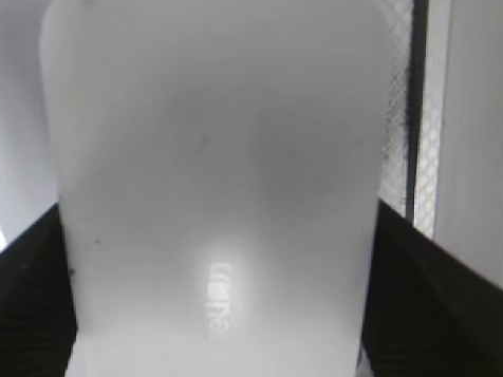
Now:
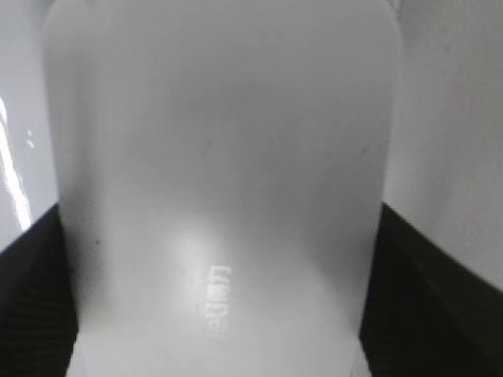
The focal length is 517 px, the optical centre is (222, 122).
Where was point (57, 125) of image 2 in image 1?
moved
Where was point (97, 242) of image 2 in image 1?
moved
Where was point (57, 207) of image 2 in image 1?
on the gripper
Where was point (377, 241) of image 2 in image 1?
on the gripper
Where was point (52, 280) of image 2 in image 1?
on the gripper
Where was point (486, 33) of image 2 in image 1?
out of view
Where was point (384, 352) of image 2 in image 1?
on the gripper
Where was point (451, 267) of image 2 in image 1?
on the gripper
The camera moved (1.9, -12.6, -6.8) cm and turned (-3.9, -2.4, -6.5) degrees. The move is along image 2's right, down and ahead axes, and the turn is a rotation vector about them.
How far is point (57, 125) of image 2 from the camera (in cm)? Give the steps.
Match in image 1: it moved, so can't triangulate
Depth ≈ 9.8 cm
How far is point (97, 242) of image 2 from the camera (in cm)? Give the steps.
Match in image 1: it moved, so can't triangulate
Depth ≈ 10.4 cm
